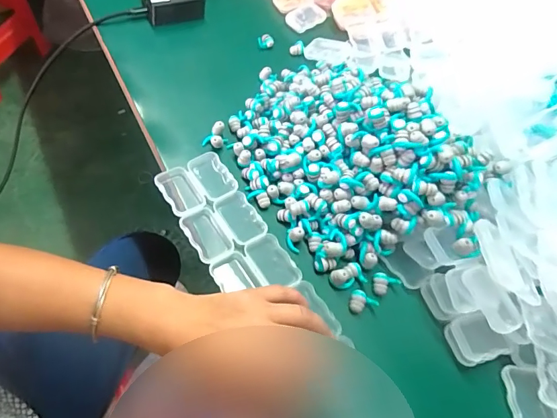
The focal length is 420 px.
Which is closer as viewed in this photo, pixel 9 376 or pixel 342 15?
pixel 9 376

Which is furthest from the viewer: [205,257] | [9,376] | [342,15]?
[342,15]

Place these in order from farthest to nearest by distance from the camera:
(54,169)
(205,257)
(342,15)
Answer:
(54,169) → (342,15) → (205,257)

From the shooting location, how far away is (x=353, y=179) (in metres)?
0.424

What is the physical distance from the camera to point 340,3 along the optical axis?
599mm

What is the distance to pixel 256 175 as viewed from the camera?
44.7cm

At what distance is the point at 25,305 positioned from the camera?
0.987 feet

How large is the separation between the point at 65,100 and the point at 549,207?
137.3cm

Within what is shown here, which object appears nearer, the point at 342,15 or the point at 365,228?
the point at 365,228

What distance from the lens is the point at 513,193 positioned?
441 mm

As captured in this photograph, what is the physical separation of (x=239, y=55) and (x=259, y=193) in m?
0.227

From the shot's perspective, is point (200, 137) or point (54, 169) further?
point (54, 169)

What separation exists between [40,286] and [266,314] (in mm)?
180

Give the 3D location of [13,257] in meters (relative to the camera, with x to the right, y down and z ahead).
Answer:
(-0.219, 0.041, 0.313)

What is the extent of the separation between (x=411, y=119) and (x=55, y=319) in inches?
14.49

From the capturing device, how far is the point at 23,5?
1458mm

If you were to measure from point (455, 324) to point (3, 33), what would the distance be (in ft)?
5.181

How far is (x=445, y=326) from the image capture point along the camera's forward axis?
0.427m

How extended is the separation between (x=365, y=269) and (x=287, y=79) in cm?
24.4

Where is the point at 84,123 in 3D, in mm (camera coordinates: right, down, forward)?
(-667, -295, 1320)

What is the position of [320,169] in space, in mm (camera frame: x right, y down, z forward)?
(38, -42, 440)

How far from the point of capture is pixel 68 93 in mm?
1341

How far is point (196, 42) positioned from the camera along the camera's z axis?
21.78 inches
